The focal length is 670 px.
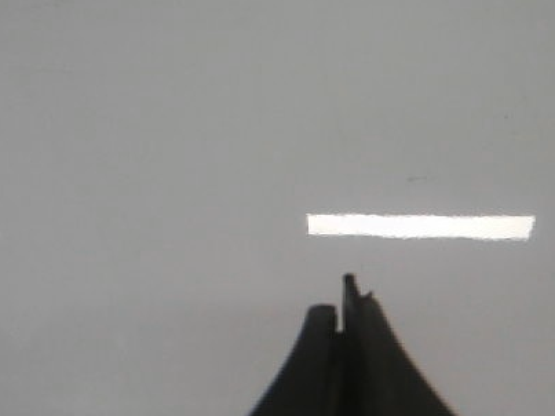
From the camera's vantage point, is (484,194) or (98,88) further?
(98,88)

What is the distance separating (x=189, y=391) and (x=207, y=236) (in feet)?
0.239

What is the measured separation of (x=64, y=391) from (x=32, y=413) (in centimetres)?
1.8

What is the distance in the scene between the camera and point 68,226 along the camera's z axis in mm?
346

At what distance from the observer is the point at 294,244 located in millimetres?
327

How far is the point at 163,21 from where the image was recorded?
1.147 ft

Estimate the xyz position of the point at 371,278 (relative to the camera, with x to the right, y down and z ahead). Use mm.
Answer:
(44, 34, 319)

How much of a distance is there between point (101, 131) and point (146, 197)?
4.2 cm

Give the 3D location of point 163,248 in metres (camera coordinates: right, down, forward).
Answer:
(-0.055, 0.019, 0.337)

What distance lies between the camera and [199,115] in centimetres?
34.2

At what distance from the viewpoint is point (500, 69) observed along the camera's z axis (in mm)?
321

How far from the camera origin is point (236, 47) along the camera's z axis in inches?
13.48

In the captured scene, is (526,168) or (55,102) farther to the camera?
(55,102)

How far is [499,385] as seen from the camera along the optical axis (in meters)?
0.300

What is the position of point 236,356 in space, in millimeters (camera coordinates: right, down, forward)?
(-19, 70, 327)

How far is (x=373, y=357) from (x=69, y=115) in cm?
29.3

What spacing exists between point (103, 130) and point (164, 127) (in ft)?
0.101

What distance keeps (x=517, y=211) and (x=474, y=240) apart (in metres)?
0.024

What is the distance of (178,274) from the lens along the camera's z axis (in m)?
0.335

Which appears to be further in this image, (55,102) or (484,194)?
(55,102)

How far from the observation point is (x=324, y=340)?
9.9 cm
